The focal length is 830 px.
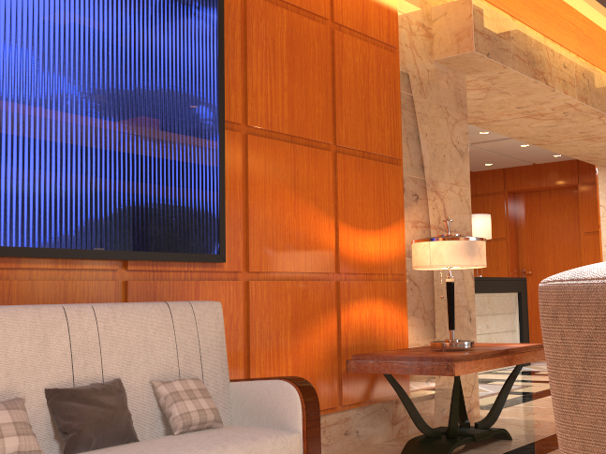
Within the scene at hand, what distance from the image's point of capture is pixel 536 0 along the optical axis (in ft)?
25.9

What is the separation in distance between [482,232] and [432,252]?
5847 millimetres

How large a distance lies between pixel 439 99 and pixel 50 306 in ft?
12.6

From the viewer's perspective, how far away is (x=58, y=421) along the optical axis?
10.3ft

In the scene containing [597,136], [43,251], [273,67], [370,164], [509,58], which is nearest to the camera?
[43,251]

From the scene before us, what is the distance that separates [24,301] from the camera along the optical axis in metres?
3.49

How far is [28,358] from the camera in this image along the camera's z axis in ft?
10.3

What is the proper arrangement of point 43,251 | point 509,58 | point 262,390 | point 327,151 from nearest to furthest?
point 43,251 → point 262,390 → point 327,151 → point 509,58

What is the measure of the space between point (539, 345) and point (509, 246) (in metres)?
8.81

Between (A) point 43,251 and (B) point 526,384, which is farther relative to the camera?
(B) point 526,384

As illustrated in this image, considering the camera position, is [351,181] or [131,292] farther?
[351,181]

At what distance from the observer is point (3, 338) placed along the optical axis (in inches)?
122

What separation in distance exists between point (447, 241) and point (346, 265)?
2.30ft

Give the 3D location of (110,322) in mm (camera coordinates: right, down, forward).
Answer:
(-777, 387, 3469)

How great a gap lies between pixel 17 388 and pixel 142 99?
148 cm

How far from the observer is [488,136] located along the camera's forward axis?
10.3 meters

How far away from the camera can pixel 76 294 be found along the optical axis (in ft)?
12.1

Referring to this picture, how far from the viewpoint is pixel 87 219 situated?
3.68 metres

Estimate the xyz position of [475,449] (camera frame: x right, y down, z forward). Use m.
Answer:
(1.05, 1.35, 5.01)

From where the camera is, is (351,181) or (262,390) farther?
(351,181)

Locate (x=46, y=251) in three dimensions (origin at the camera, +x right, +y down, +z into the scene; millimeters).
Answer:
(-1047, 98, 3508)

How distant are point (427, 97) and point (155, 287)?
9.83ft

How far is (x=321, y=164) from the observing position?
5.05 metres
